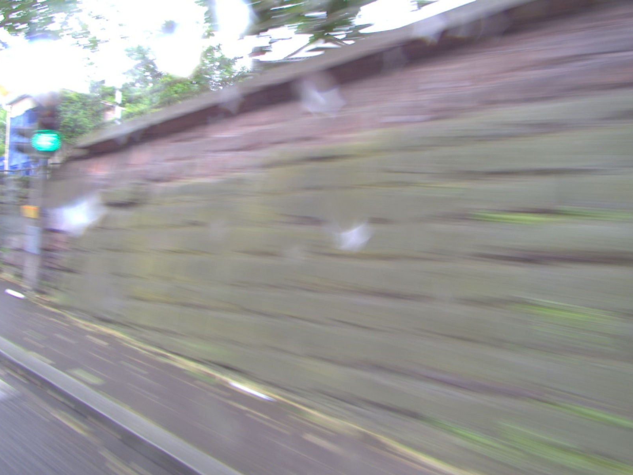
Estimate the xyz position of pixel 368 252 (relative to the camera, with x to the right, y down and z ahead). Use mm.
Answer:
(435, 122, 3277)

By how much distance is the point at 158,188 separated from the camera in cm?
498

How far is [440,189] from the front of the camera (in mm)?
3119

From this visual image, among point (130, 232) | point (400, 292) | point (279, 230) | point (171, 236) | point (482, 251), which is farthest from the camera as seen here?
point (130, 232)

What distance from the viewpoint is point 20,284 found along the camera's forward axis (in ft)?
22.8

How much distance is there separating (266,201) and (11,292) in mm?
5240

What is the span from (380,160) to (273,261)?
4.36 ft

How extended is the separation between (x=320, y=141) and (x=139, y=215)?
8.78 feet

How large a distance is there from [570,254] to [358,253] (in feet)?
4.91

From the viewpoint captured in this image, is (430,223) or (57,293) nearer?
(430,223)

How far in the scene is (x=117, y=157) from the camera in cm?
567

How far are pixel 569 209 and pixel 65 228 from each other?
22.7 feet

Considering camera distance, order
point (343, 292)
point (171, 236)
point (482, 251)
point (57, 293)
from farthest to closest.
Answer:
point (57, 293)
point (171, 236)
point (343, 292)
point (482, 251)

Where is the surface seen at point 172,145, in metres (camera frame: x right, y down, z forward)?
(-1.88, -1.15, 5.08)

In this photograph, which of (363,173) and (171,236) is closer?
(363,173)

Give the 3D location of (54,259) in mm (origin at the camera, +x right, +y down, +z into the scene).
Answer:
(-4428, 357, 6493)

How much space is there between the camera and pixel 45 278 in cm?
669

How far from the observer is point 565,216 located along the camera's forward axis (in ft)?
8.75

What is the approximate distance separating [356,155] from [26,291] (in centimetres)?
623

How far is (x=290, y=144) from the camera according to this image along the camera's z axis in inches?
160

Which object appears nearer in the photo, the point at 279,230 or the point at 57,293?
the point at 279,230

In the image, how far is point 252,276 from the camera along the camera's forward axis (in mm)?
3862

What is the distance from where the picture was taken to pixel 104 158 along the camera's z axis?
19.2 feet
